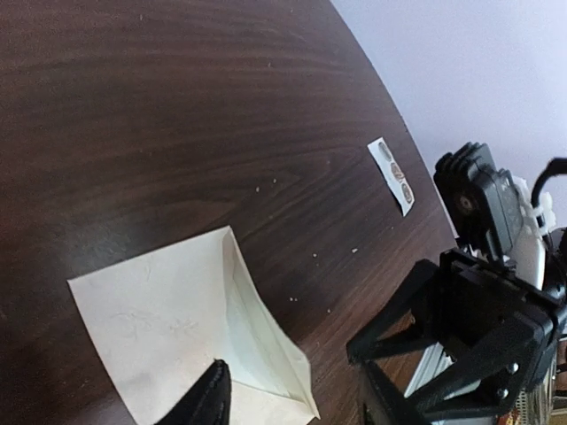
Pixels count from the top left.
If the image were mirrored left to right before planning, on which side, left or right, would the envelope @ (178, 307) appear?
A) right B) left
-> A)
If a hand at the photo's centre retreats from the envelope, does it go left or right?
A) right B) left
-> A)
